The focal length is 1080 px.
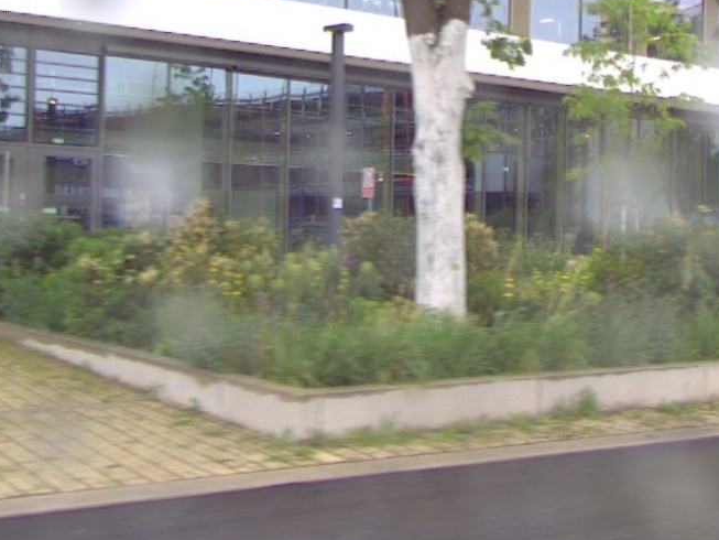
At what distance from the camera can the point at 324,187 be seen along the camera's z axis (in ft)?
61.6

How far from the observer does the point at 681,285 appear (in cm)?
1082

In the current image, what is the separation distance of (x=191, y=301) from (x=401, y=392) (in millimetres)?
3123

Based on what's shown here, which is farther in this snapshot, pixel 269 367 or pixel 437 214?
pixel 437 214

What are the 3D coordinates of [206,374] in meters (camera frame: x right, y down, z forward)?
(-1.11, 0.72, 7.85)

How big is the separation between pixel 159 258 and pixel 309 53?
627 inches

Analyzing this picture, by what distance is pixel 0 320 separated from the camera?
38.4ft

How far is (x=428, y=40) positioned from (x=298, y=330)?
172 inches

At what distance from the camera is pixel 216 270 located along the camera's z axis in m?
11.5

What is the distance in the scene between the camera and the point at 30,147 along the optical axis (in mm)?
22662

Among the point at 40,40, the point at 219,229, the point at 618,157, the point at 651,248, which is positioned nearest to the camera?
the point at 651,248

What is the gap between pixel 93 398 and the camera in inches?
319

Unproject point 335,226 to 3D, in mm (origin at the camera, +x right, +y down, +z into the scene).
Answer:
(-342, -568, 14599)

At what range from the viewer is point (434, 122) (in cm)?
1124

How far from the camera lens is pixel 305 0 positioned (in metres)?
25.3

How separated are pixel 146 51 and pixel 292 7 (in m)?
3.56

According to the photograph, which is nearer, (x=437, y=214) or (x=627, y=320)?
(x=627, y=320)

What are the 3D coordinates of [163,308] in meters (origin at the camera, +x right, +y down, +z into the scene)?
(-1.80, 0.33, 9.90)

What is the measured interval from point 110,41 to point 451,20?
14103 mm

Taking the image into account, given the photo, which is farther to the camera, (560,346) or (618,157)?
(618,157)

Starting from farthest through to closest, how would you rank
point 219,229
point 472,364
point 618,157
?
1. point 618,157
2. point 219,229
3. point 472,364

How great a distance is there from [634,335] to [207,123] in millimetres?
26292

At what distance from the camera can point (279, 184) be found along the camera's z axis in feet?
86.4
